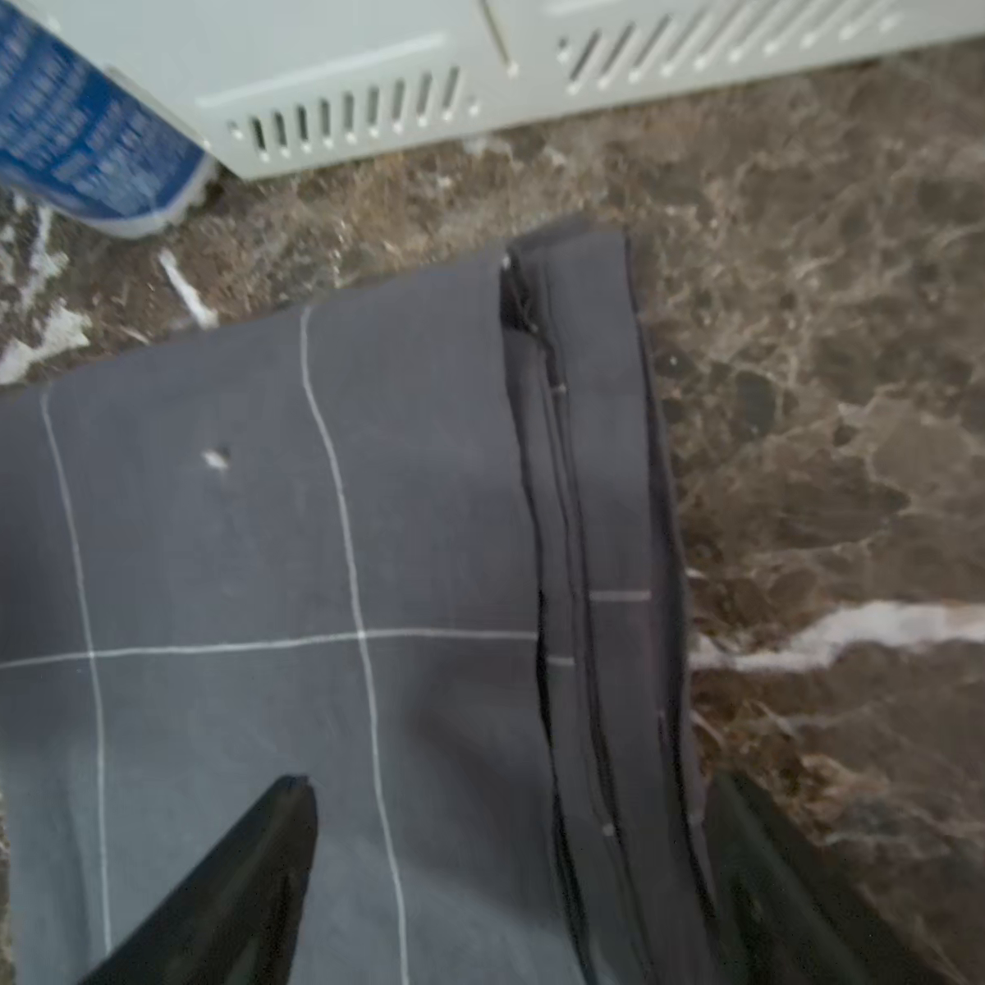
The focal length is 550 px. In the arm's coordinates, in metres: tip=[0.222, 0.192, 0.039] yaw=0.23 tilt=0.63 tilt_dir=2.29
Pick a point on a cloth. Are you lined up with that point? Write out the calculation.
Cloth: at (507, 852)
Spot straight below the gripper: (532, 772)
Error right in the image: about -0.005 m
Error up in the image: about -0.015 m
Image right, in the arm's axes = (cos(yaw), sin(yaw)) = (cos(0.23), sin(0.23)) = (0.974, 0.228)
Image up, in the arm's axes = (-sin(yaw), cos(yaw)) = (-0.228, 0.974)
Move = error right * image right + error up * image up = -0.005 * (0.974, 0.228) + (-0.015) * (-0.228, 0.974) = (-0.001, -0.016) m
Goal = tip + move = (0.222, 0.192) + (-0.001, -0.016) = (0.221, 0.176) m
Distance to move = sqrt((-0.001)^2 + (-0.016)^2) = 0.016 m
Lined up (within 0.02 m)? 0.016 < 0.02, so yes
